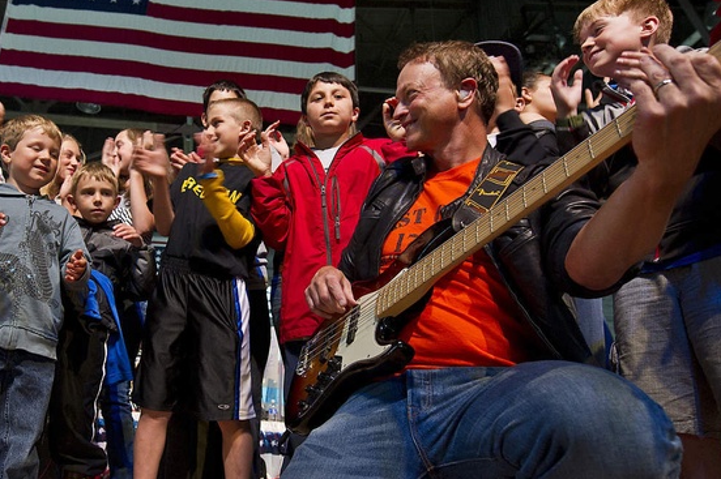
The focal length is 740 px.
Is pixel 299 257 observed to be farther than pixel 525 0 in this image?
No

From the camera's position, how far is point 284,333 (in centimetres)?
291

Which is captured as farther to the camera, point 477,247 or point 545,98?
point 545,98

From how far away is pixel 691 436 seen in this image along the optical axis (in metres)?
2.18

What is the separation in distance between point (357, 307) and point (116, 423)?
2.19m

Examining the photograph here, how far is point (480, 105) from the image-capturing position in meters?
2.19

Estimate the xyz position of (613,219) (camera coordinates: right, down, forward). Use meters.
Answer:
(0.47, -0.04, 1.48)

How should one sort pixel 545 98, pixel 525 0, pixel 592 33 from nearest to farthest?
pixel 592 33, pixel 545 98, pixel 525 0

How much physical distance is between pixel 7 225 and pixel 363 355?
163 cm

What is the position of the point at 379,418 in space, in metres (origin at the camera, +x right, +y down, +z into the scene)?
(0.04, 0.41, 1.71)

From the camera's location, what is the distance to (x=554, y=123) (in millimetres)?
3729

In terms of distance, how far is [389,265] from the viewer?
6.43ft

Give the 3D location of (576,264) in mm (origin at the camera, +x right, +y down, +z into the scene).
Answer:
(426, 51, 1569)

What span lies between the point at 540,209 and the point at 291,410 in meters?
0.84

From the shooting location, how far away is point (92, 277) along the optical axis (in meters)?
3.06

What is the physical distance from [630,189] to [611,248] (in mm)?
121

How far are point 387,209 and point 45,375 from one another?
1386 mm

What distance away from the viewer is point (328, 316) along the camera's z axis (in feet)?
6.42

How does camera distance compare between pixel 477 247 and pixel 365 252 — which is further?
pixel 365 252

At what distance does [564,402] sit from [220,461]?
222 cm

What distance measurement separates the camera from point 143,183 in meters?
3.85

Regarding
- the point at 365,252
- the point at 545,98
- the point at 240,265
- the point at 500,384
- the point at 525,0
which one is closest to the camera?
the point at 500,384

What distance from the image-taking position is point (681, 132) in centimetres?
136
